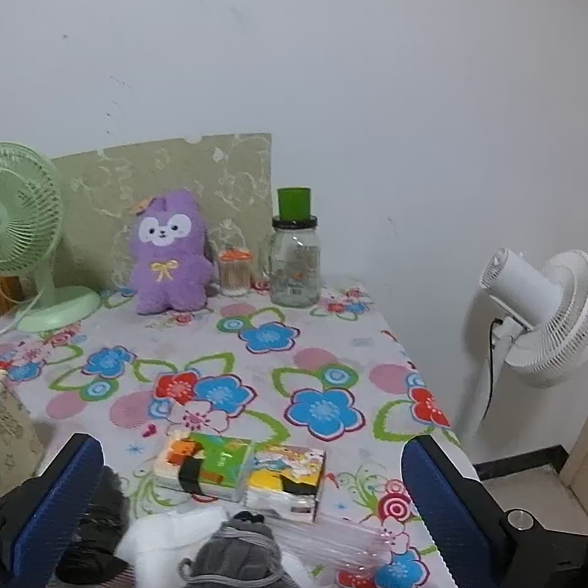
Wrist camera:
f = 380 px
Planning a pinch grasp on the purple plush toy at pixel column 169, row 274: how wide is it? Something like 12.4 centimeters.
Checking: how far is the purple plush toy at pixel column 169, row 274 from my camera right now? That's 60.0 centimeters.
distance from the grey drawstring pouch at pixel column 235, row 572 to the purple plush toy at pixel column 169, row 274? It comes to 49.2 centimeters.
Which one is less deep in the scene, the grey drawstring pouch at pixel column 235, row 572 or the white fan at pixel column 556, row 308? The grey drawstring pouch is in front.
